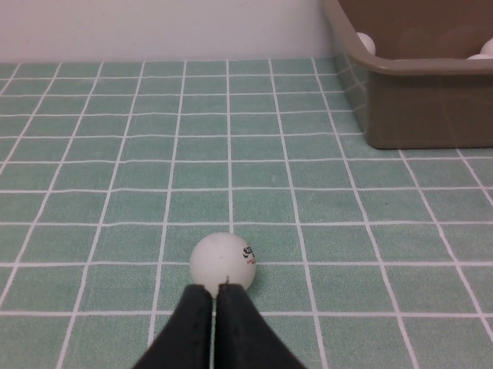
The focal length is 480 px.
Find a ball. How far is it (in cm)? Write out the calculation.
Pixel: (223, 258)
Opposite edges: (190, 272), (253, 254)
Size in the image = √((253 - 190)² + (272 - 254)²) = 66 px
Actual size ≈ 3.8 cm
Depth = focal length × actual size / size in the image = 480 × 3.8 / 66 = 27.6 cm
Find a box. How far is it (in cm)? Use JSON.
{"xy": [435, 101], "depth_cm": 34.8}
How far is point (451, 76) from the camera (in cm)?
33.0
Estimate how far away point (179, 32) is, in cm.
52.1
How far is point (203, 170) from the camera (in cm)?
38.1
